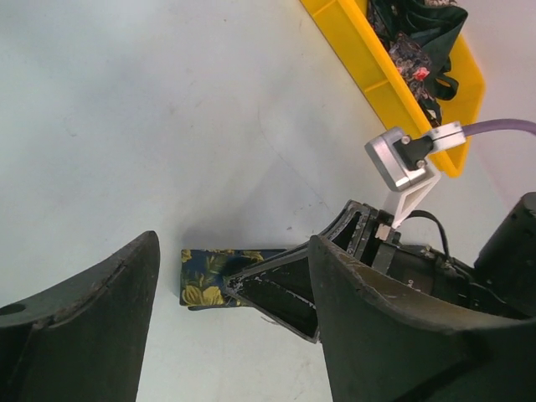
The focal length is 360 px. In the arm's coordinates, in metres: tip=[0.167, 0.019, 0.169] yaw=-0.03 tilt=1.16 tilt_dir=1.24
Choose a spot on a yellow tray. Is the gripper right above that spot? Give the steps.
Yellow tray: pixel (358, 37)
Where the gripper would land: (113, 255)
Error right in the image ≈ 0.272 m
Error up in the image ≈ 0.274 m
Image right, in the arm's axes = (cos(yaw), sin(yaw)) = (cos(-0.03), sin(-0.03)) = (1.000, -0.030)
Image up, in the arm's axes = (-sin(yaw), cos(yaw)) = (0.030, 1.000)
Move = error right × image right + error up × image up = 0.272 × (1.000, -0.030) + 0.274 × (0.030, 1.000) = (0.280, 0.266) m
Target = tip + move = (0.167, 0.019) + (0.280, 0.266) = (0.447, 0.285) m
Length of the move = √(0.280² + 0.266²) = 0.386 m
Lined up (within 0.02 m)? 0.386 ≥ 0.02, so no
